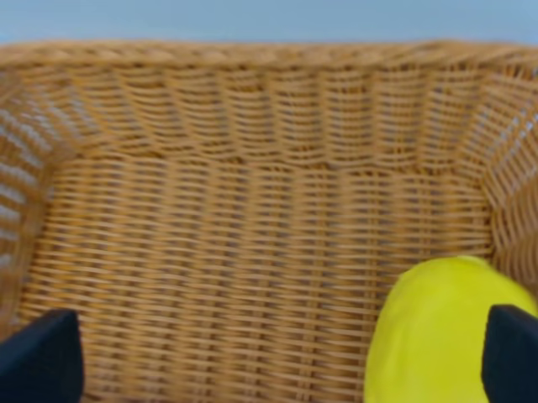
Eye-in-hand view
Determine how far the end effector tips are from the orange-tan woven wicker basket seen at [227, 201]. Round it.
~16 cm.
